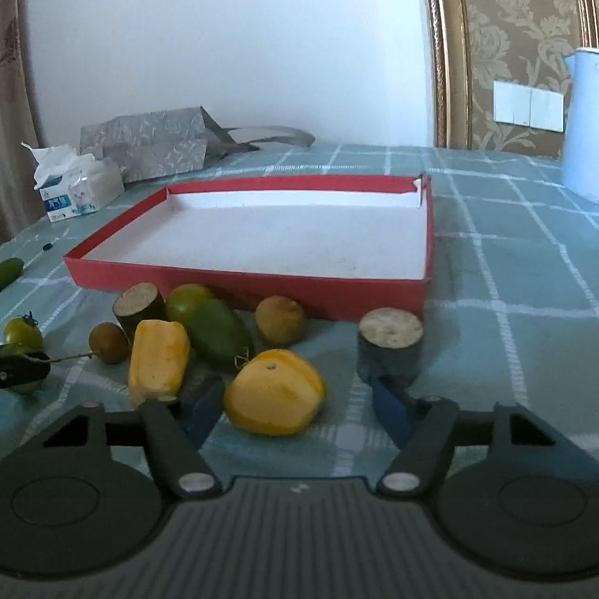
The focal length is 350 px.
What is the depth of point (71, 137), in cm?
90.7
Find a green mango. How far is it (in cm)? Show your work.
Pixel: (219, 335)
Edges: (200, 356), (239, 317)
Apparent size = sqrt((239 - 200)^2 + (356 - 317)^2) = 55 px
Physical size: about 3.1 cm
Depth = focal length * physical size / apparent size = 350 * 3.1 / 55 = 19.7 cm
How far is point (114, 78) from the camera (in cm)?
77.1
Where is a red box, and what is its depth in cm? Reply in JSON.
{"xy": [346, 246], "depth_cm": 29.6}
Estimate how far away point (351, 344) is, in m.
0.203
